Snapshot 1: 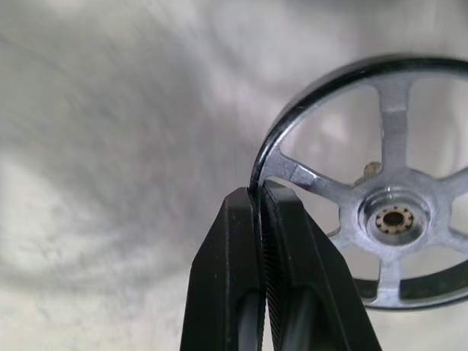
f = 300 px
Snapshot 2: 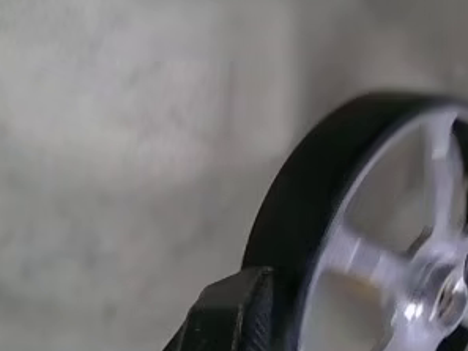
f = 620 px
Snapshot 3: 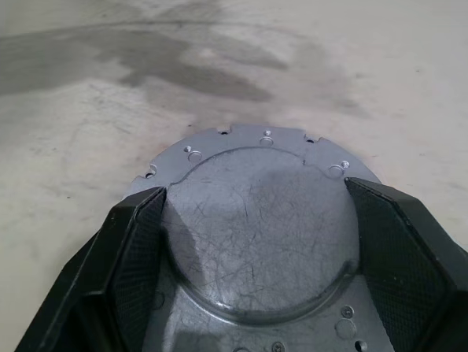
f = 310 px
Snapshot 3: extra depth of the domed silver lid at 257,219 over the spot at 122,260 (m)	0.032
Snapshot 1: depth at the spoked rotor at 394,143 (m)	0.084
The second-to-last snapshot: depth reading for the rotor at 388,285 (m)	0.127
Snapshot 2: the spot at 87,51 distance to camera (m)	0.112
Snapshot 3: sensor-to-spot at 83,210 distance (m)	0.132
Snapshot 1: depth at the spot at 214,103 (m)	0.170
